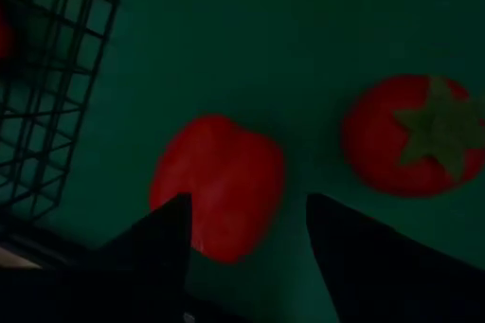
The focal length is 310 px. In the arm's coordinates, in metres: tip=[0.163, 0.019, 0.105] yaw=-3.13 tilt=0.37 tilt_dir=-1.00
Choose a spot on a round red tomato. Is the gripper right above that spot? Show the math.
Round red tomato: pixel (448, 157)
Where the gripper would land: (264, 188)
Gap right in the image ≈ 0.084 m
Gap up in the image ≈ 0.016 m
Image right, in the arm's axes = (cos(yaw), sin(yaw)) = (cos(-3.13), sin(-3.13)) = (-1.000, -0.012)
Image up, in the arm's axes = (-sin(yaw), cos(yaw)) = (0.012, -1.000)
Move = gap right × image right + gap up × image up = 0.084 × (-1.000, -0.012) + 0.016 × (0.012, -1.000) = (-0.084, -0.017) m
New position = tip + move = (0.163, 0.019) + (-0.084, -0.017) = (0.079, 0.002) m
Distance to move = √((-0.084)² + (-0.017)²) = 0.086 m
Lined up (within 0.02 m)? 0.086 ≥ 0.02, so no
